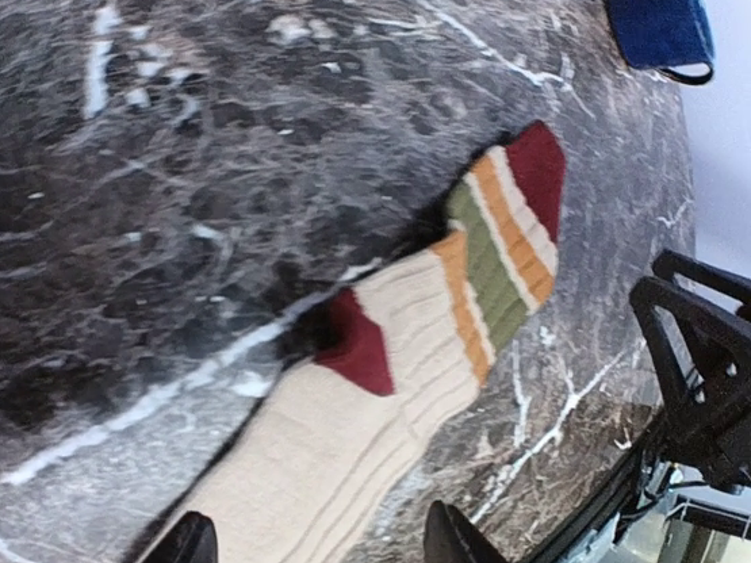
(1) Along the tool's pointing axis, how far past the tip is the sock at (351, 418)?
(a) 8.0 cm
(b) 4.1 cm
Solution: a
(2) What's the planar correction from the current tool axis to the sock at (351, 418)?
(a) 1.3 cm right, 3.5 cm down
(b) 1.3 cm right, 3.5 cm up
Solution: a
